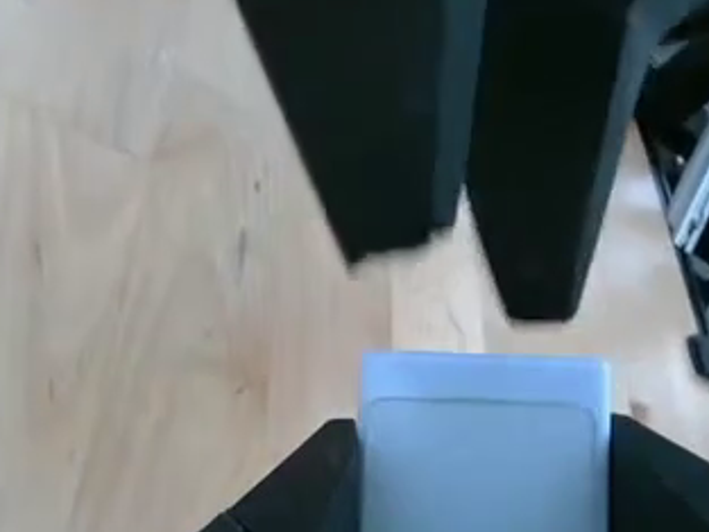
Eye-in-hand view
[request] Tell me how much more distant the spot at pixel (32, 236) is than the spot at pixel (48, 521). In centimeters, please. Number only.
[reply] 3
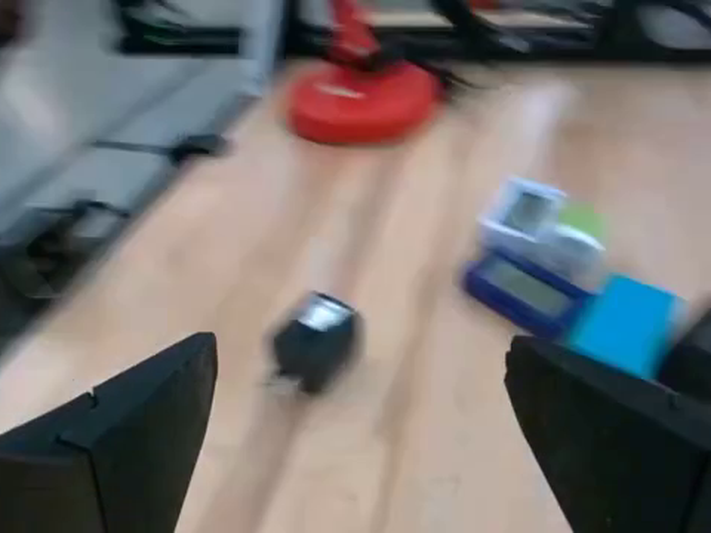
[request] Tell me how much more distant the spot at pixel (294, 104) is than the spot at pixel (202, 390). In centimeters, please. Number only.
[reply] 36
